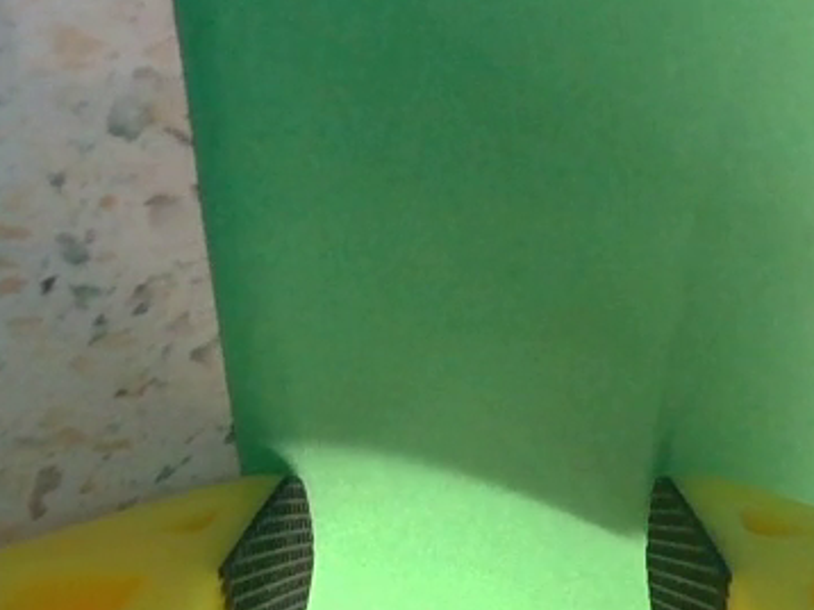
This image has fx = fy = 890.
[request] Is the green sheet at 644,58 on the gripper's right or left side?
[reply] Right.
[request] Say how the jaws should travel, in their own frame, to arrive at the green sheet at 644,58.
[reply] Right: 1.6 cm / up: 4.5 cm / forward: 1.7 cm.
